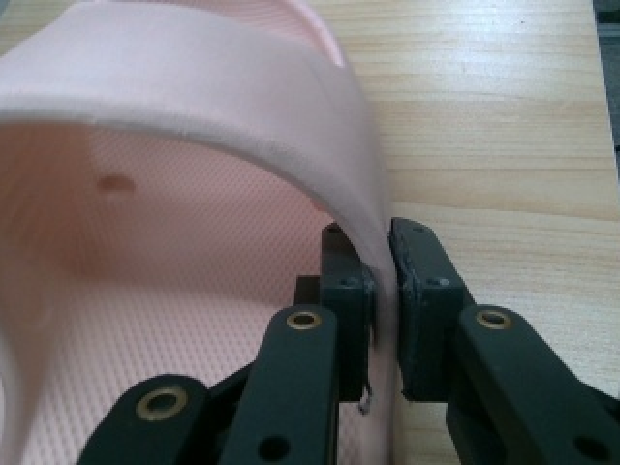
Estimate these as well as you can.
For the point at x=150, y=150 and the point at x=221, y=340, whose distance to the camera is larger? The point at x=150, y=150.
Need depth of the point at x=541, y=95 from the camera. Measure in inches. 6.3 inches.
How far does the point at x=456, y=76 sit from the point at x=475, y=115? Measure in inches. 0.9 inches.
Which has the lower depth value, the point at x=475, y=115 or the point at x=541, y=314? The point at x=541, y=314.
distance from camera to the point at x=225, y=270? Measure in inches. 5.0 inches.
